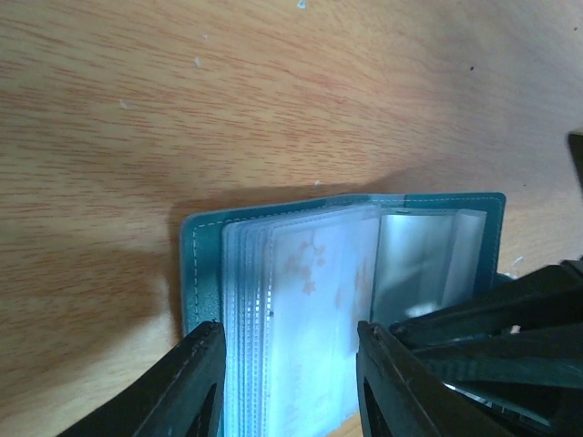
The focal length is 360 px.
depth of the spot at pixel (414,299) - 15.6 centimetres
